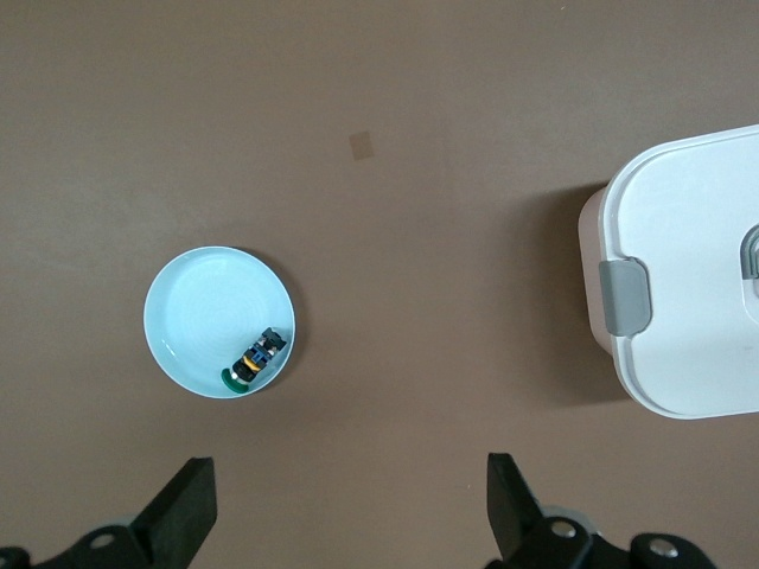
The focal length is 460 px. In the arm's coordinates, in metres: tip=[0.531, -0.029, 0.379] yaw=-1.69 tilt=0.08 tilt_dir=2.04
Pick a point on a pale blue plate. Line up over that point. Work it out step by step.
Pale blue plate: pixel (211, 301)
Spot straight below the gripper: (396, 298)
Gap right in the picture ≈ -0.225 m
Gap up in the picture ≈ -0.002 m
Picture right, in the arm's axes = (cos(yaw), sin(yaw)) = (cos(-1.69), sin(-1.69)) = (-0.119, -0.993)
Picture up, in the arm's axes = (-sin(yaw), cos(yaw)) = (0.993, -0.119)
Move = gap right × picture right + gap up × picture up = -0.225 × (-0.119, -0.993) + (-0.002) × (0.993, -0.119) = (0.025, 0.224) m
Target = tip + move = (0.531, -0.029) + (0.025, 0.224) = (0.556, 0.195) m
Distance to move = √(0.025² + 0.224²) = 0.225 m
Lined up before the move (within 0.02 m)? 0.225 ≥ 0.02, so no
